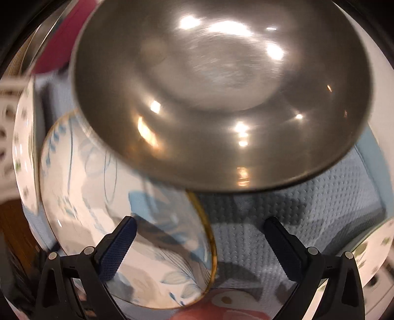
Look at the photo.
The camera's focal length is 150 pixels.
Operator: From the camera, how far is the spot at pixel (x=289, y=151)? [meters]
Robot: Approximately 0.072 meters.
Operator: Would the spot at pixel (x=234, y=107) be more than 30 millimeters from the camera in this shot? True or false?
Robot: True.
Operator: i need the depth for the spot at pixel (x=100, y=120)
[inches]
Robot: Approximately 2.9 inches.
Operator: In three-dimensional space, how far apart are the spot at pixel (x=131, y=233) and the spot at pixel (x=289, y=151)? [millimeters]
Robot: Approximately 114 millimeters.
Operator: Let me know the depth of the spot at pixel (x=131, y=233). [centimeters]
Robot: Approximately 9.6 centimeters.
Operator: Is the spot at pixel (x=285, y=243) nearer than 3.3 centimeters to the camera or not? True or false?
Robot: False.
